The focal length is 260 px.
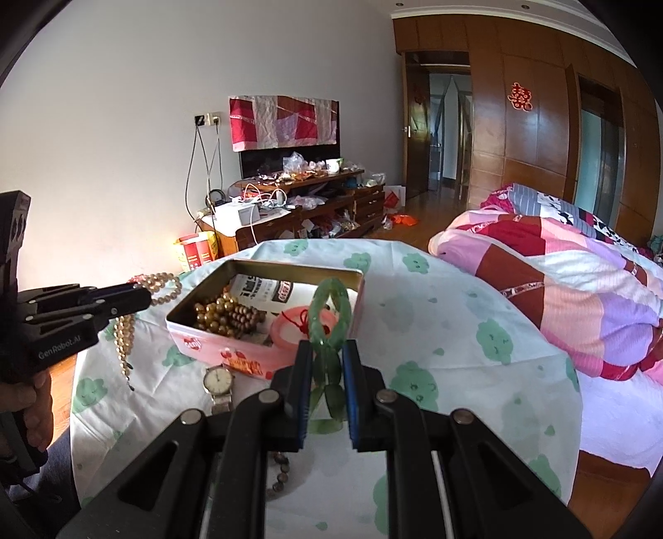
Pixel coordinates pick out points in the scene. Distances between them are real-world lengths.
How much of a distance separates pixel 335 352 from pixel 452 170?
501.2cm

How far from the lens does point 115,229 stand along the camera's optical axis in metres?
1.037

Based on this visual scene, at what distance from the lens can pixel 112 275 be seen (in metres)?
1.096

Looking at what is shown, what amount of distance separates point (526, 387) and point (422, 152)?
12.297ft

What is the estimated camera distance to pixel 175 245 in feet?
4.136

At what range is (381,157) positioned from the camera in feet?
8.128

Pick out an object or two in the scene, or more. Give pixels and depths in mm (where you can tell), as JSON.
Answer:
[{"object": "green jade bracelet", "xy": [330, 315]}, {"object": "wristwatch", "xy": [218, 382], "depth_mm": 214}, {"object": "desk", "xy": [447, 331], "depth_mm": 264}]

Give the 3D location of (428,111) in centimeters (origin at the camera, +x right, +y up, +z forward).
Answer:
(156.7, 254.7, 292.0)

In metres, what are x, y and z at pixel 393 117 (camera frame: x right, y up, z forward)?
(0.818, 1.921, 2.423)

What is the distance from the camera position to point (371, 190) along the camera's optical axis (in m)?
1.907

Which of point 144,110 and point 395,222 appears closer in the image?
point 144,110

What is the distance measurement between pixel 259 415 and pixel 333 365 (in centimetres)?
4.8

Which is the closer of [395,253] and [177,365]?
[177,365]

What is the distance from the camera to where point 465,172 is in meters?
3.576

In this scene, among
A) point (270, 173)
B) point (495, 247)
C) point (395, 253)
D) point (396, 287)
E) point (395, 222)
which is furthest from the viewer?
point (395, 222)

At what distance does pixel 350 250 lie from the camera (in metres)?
0.435

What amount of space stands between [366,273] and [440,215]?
8.884 feet

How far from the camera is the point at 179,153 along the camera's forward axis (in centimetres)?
115.3
